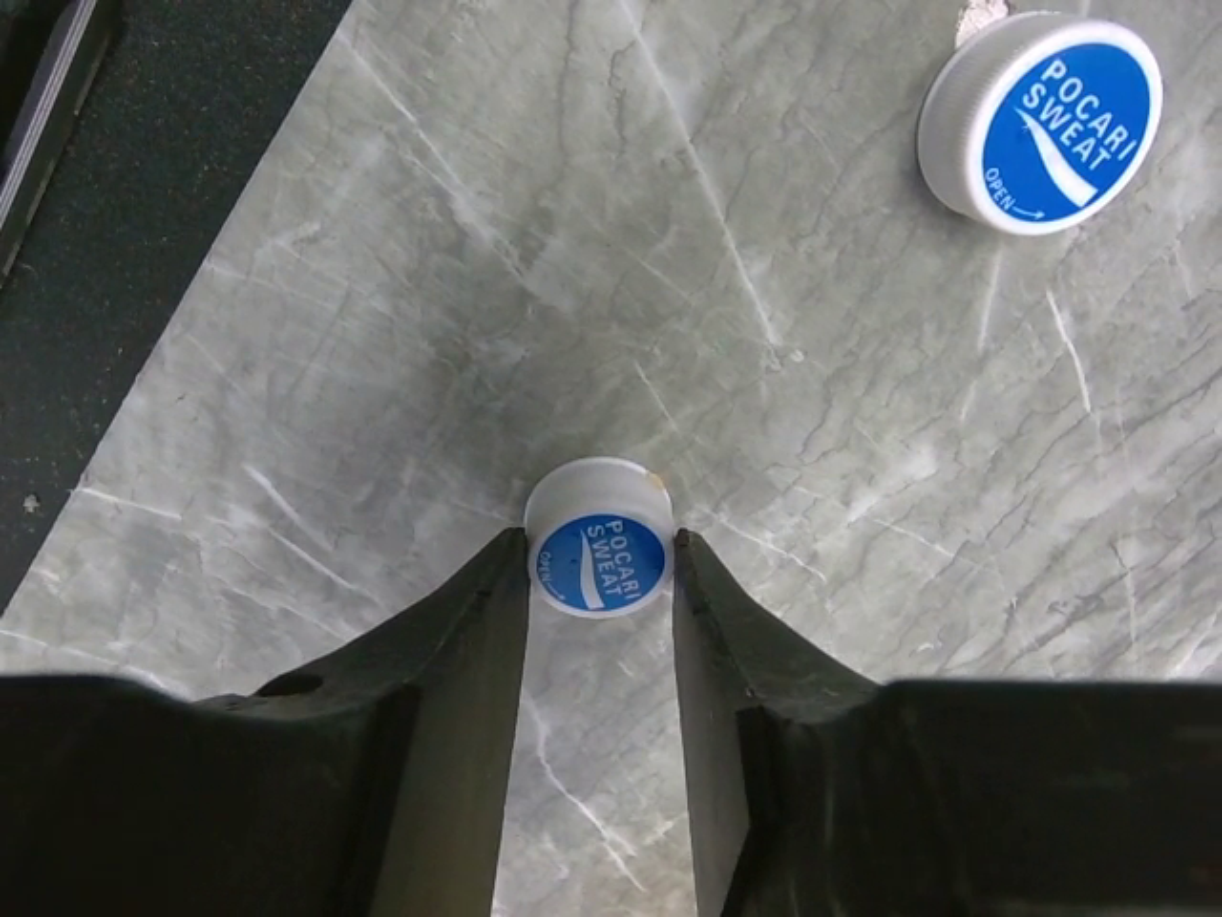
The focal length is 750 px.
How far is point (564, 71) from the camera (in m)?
0.111
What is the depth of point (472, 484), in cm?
14.9
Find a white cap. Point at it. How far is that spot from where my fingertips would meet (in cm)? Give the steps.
Where the fingertips would meet: pixel (598, 547), depth ≈ 14.9 cm
White cap: pixel (1041, 113), depth ≈ 10.5 cm
Forward = object depth − fingertip depth = 10.5 − 14.9 = -4.4 cm
Right of the fingertips ≈ 6.4 cm
Down from the fingertips ≈ -6.7 cm
Straight-line distance = √(forward² + right² + down²) = √((-4.4)² + 6.4² + (-6.7)²) = 10.3 cm
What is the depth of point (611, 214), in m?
0.123
